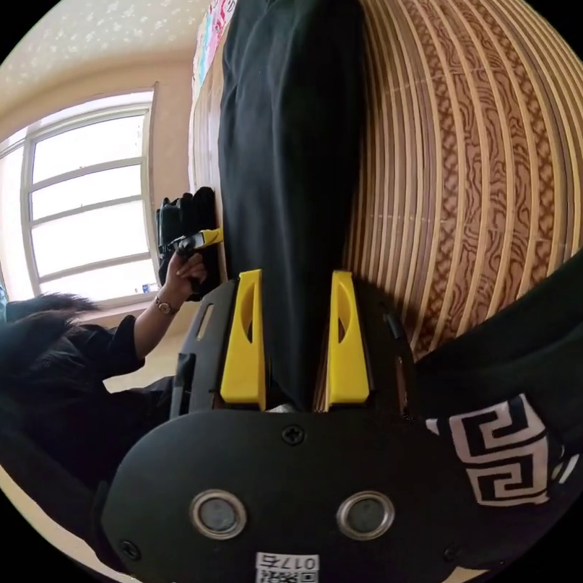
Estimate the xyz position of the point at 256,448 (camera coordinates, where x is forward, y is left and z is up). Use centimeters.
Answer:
(4.3, 0.9, -4.1)

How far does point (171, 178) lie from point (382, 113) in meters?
1.571

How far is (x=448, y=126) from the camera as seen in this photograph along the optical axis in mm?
55

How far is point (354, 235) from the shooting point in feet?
0.407

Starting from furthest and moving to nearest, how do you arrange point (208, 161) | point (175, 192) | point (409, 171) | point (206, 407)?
point (175, 192)
point (208, 161)
point (409, 171)
point (206, 407)

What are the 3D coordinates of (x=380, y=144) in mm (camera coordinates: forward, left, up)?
(88, -50, 81)

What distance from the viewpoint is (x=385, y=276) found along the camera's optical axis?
11.0cm

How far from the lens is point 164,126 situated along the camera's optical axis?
3.196ft

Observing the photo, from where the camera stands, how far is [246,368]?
0.228 ft

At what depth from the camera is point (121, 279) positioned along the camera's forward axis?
4.414 feet

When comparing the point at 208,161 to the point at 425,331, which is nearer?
the point at 425,331

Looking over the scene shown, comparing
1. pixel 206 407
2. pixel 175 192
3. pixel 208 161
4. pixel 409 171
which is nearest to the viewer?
pixel 206 407

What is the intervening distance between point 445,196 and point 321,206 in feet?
0.212

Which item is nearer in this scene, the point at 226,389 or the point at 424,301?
the point at 226,389

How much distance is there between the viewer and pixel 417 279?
0.305 ft

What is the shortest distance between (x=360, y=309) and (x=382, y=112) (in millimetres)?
110

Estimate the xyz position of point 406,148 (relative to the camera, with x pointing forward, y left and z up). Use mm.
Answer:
(78, -59, 72)

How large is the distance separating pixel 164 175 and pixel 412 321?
1.648m

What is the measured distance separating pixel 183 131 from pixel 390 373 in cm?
170.3

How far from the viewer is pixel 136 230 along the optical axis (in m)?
1.287

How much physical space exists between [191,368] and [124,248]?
1.808m

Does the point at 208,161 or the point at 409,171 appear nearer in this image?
the point at 409,171

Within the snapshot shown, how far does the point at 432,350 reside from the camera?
90 mm
